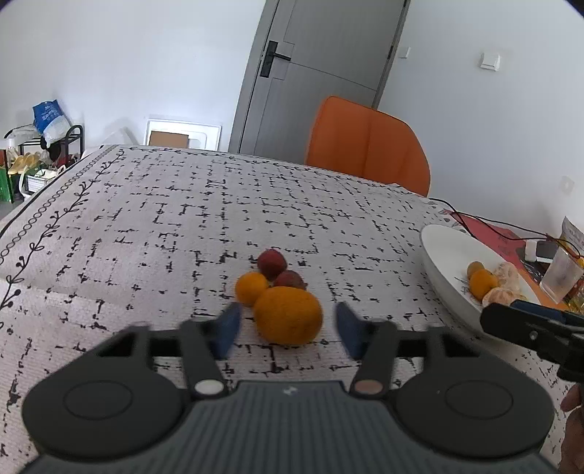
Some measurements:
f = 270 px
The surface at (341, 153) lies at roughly 73.5 centimeters from the camera.
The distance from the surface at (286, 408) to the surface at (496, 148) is 117.8 centimeters.
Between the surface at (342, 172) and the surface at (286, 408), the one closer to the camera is the surface at (286, 408).
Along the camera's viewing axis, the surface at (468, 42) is 82.3 centimeters out.
